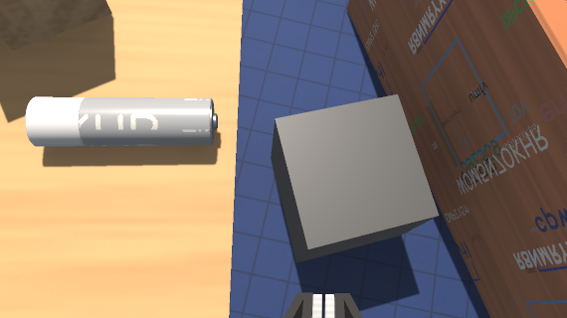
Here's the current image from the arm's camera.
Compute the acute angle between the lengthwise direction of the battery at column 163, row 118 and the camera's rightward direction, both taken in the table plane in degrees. 2
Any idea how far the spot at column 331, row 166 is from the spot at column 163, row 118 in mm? 52
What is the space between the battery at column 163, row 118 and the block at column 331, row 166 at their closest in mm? 18
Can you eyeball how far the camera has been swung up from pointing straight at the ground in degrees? 17
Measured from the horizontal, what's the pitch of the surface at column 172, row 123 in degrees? 26
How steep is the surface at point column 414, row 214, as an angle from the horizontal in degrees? 0
